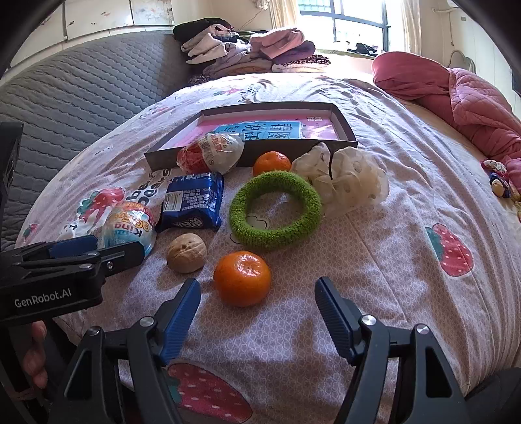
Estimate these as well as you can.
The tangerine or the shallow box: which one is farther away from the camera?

the shallow box

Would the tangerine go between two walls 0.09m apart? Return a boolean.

true

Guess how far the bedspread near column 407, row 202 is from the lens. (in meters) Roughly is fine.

0.17m

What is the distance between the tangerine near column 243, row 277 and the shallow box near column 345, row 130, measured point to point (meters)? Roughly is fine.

0.27m

